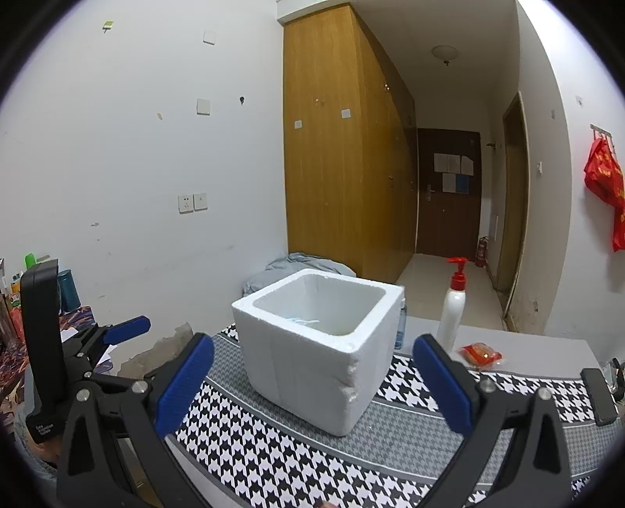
The box @ (313, 360) nearer to the lens than the white pump bottle @ (453, 309)? (Y/N)
Y
The small red packet @ (479, 355) nearer to the lens than the point at (370, 445)? (Y/N)
N
The point at (176, 288) nearer to the lens than the point at (430, 185)? (Y/N)
Y
The point at (391, 363) nearer to the lens than the point at (363, 150)? (Y/N)
Y
The point at (234, 309) nearer to the lens than the point at (127, 135)? (Y/N)
Y
